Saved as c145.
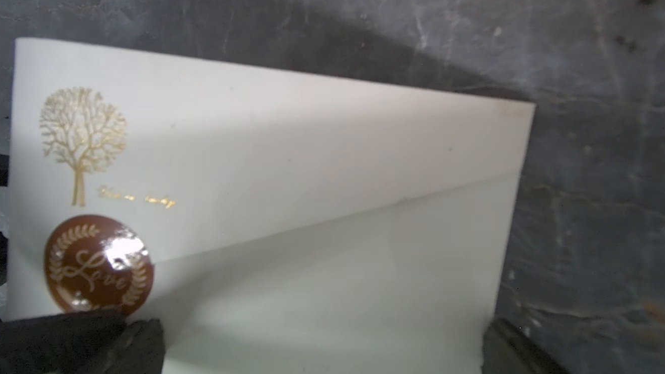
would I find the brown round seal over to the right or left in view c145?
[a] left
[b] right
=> a
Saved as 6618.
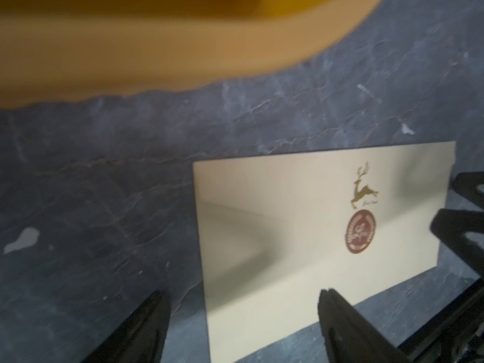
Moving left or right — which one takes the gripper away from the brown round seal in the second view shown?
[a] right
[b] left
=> b
